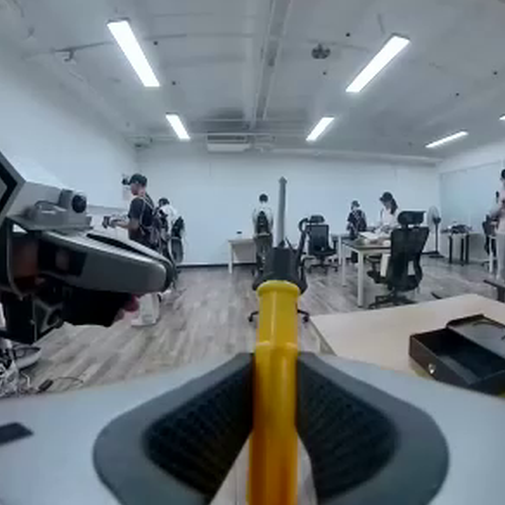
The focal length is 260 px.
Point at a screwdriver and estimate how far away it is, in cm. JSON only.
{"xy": [274, 412], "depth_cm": 9.6}
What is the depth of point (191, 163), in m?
5.601
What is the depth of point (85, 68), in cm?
288.4
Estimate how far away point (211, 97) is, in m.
4.383
